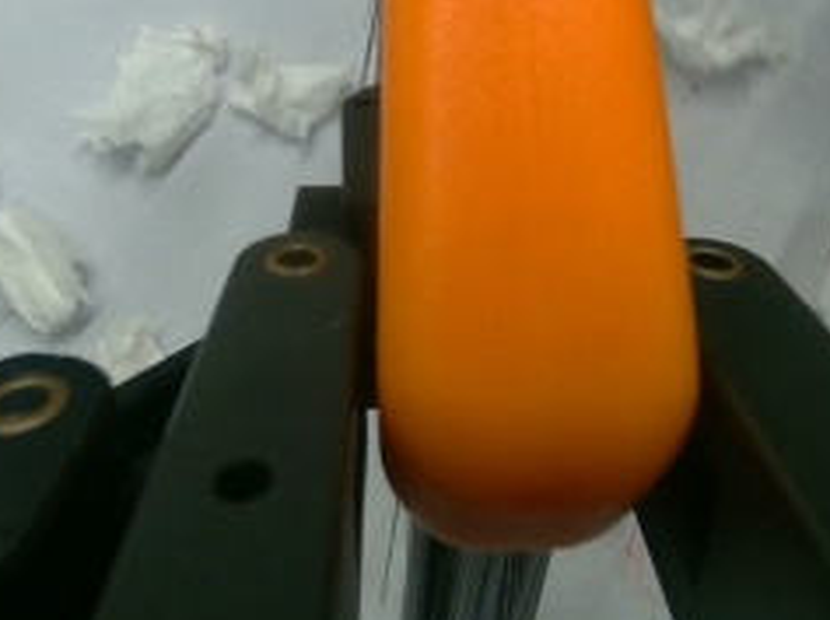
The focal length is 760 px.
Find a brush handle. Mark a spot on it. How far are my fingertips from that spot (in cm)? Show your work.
Where the fingertips would meet: at (443, 188), depth ≈ 10.8 cm
Brush handle: at (537, 306), depth ≈ 6.7 cm
Forward = object depth - fingertip depth = 6.7 - 10.8 = -4.1 cm
Right of the fingertips ≈ 0.6 cm
Down from the fingertips ≈ 1.2 cm
Total distance = sqrt(forward^2 + right^2 + down^2) = sqrt((-4.1)^2 + 0.6^2 + 1.2^2) = 4.3 cm
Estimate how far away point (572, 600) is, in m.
0.173
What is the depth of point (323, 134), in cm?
23.6
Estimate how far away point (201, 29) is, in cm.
25.6
